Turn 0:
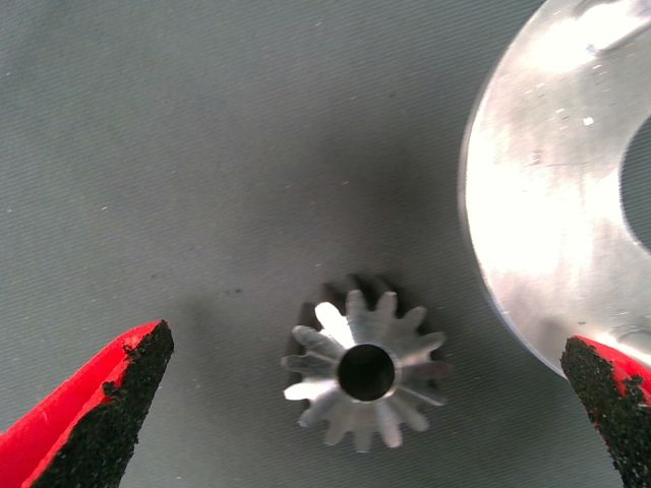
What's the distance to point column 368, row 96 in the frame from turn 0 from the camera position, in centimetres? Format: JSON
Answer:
{"result_cm": 11.1}
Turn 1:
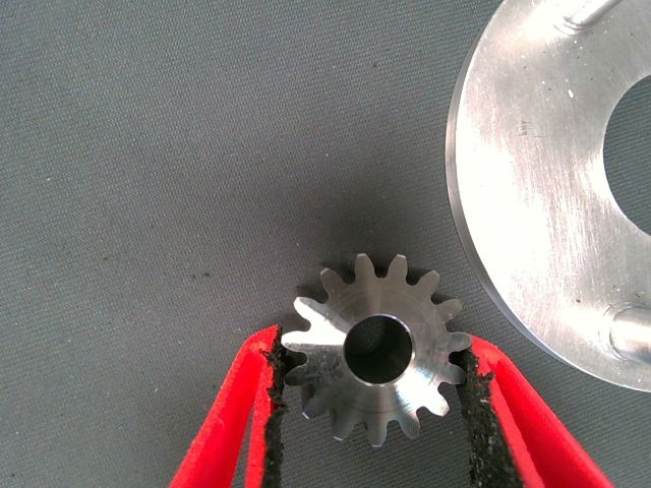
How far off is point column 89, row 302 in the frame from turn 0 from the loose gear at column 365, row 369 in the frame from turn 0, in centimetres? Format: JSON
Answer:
{"result_cm": 8.3}
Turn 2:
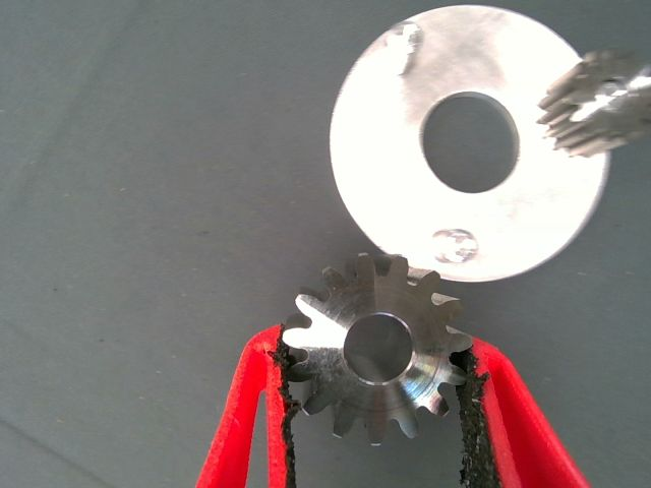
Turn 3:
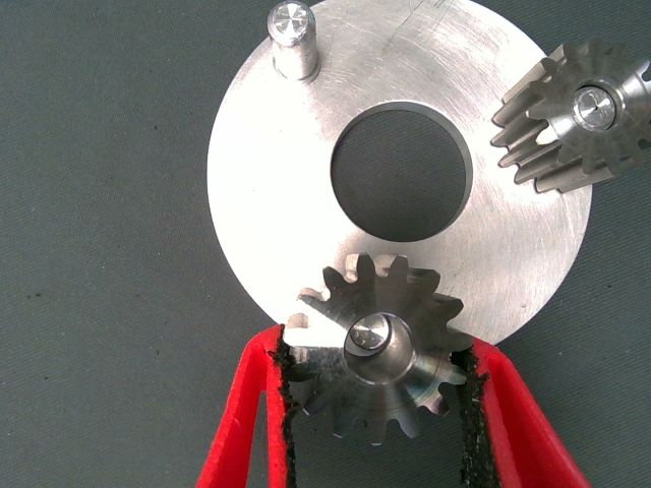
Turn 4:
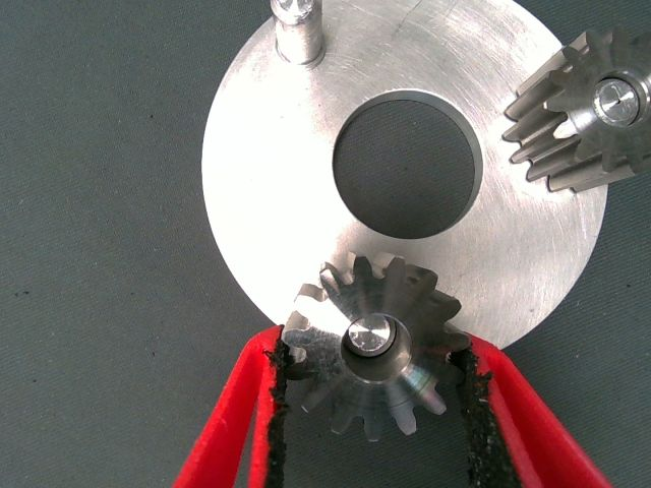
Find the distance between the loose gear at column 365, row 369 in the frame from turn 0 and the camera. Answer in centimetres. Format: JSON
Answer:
{"result_cm": 10.0}
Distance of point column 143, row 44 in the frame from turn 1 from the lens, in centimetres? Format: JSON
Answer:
{"result_cm": 10.1}
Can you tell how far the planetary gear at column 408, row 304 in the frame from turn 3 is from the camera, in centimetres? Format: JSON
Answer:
{"result_cm": 8.5}
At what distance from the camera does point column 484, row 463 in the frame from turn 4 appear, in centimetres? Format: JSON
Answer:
{"result_cm": 7.1}
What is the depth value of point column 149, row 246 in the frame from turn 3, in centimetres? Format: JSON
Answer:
{"result_cm": 14.0}
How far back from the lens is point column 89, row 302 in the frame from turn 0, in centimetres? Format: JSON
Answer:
{"result_cm": 11.5}
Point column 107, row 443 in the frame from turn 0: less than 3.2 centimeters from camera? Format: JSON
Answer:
{"result": false}
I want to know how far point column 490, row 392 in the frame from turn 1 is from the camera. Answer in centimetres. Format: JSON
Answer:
{"result_cm": 7.7}
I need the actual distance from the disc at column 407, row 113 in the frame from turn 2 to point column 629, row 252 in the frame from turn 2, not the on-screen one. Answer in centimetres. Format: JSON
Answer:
{"result_cm": 13.2}
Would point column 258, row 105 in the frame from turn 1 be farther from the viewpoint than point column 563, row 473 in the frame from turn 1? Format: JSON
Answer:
{"result": true}
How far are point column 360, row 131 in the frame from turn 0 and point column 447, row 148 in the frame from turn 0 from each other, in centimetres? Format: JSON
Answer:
{"result_cm": 2.5}
